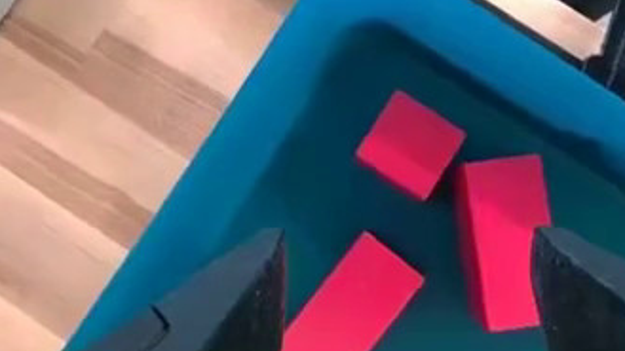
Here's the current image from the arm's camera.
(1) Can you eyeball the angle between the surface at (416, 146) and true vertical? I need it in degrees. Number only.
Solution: 87
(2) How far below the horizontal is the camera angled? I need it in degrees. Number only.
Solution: 87
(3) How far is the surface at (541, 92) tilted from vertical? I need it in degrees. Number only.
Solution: 3
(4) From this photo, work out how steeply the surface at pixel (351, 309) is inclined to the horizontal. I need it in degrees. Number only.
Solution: 1
